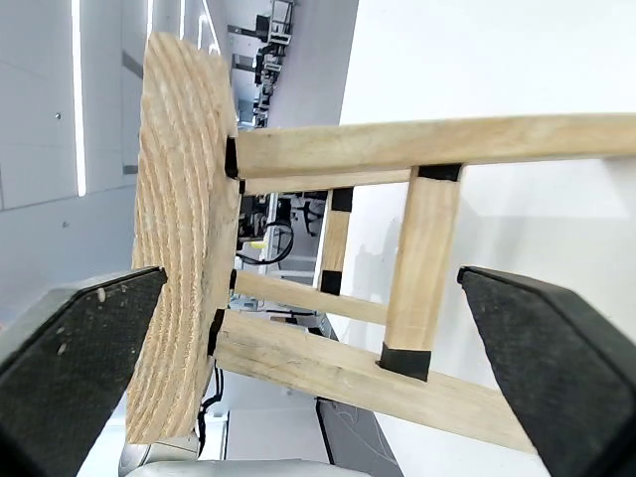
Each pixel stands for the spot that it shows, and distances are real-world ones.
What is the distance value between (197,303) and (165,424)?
54 millimetres

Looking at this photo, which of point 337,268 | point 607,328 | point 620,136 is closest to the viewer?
point 607,328

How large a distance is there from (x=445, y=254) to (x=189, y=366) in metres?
0.122

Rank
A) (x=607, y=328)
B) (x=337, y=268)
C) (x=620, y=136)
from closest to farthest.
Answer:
1. (x=607, y=328)
2. (x=620, y=136)
3. (x=337, y=268)

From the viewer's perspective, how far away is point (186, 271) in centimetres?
11.9

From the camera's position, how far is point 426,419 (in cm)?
14.5

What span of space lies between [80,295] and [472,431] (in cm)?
16.8

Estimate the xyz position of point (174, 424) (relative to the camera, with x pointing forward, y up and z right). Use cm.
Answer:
(12.6, -7.0, -5.8)

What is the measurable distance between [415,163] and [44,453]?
137mm

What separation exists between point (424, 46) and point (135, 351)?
45.4 centimetres

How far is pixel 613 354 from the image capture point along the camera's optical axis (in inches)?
1.88

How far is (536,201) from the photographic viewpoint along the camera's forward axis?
218 mm

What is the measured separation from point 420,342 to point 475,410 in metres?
0.042

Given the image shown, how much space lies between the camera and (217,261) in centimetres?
13.8

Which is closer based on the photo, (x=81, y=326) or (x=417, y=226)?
(x=81, y=326)

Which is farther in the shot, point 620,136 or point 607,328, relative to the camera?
point 620,136

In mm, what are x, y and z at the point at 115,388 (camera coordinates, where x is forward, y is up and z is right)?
(75, -32, -49)

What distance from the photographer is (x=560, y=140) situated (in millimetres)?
120

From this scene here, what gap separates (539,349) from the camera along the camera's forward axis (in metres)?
0.063

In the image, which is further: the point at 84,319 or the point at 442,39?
the point at 442,39

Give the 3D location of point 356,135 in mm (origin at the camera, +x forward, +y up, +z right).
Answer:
(122, 49, 17)

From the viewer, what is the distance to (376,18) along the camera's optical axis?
0.543 metres

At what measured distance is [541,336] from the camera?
0.063m
